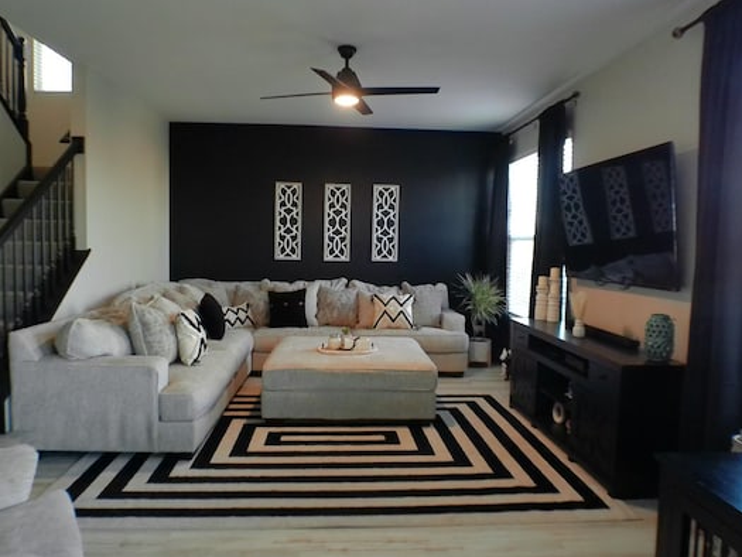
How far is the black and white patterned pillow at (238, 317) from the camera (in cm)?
538.3
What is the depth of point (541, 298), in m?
4.28
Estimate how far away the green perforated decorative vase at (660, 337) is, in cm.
279.5
